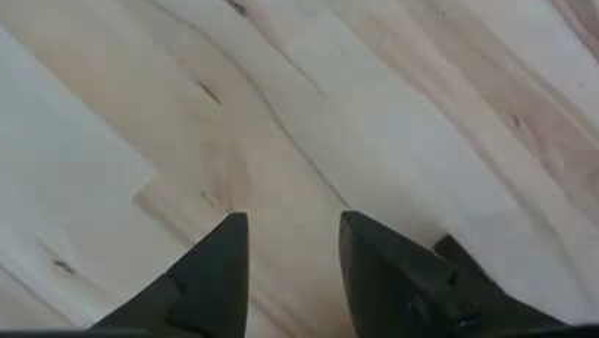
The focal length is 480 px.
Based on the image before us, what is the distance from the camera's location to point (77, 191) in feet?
0.731

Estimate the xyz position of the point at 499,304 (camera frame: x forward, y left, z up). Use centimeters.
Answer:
(6.7, -2.6, -1.8)

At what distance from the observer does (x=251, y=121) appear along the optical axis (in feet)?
0.719

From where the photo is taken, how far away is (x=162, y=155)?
0.221m

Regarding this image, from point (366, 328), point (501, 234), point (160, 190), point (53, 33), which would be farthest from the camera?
point (501, 234)

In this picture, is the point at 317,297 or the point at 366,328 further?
the point at 317,297

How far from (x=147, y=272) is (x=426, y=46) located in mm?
173

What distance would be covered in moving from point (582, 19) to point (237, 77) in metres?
0.153

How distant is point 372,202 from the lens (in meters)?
0.236

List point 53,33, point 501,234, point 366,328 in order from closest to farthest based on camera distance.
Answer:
point 366,328 → point 53,33 → point 501,234

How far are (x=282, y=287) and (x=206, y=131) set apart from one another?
3.54 inches

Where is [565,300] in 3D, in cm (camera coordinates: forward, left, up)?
(26.1, -13.5, -6.7)

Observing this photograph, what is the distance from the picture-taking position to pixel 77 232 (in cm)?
23.0

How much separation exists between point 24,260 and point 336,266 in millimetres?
160

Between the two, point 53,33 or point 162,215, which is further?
point 162,215

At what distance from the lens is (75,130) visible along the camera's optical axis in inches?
8.41

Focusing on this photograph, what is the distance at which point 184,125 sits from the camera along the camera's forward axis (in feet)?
0.713

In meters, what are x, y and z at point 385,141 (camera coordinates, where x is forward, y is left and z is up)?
(0.227, -0.039, 0.013)

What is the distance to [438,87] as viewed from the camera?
0.221 metres

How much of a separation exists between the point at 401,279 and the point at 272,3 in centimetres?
15.9

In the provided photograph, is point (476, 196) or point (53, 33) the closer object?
point (53, 33)

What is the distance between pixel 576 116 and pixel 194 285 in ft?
0.716

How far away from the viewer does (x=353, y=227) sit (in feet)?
0.326
